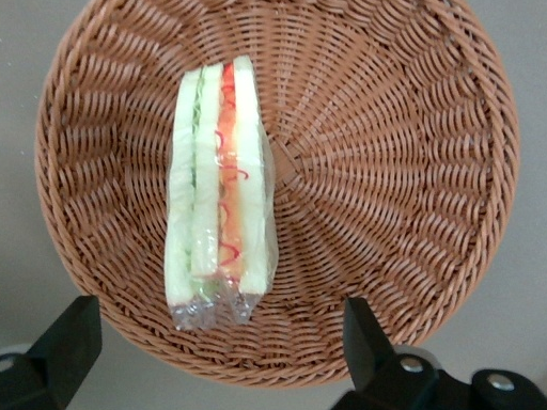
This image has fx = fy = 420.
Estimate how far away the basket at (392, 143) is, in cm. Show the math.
True span ≈ 29.0 cm
Edges: (57, 250), (495, 50)
Span in the image = √((495 − 57)² + (250 − 50)²) = 482 px
Depth = focal length × true span / span in the image = 420 × 29.0 / 482 = 25.3 cm
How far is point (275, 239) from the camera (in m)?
0.23
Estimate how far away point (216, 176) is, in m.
0.21
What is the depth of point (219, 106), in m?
0.24
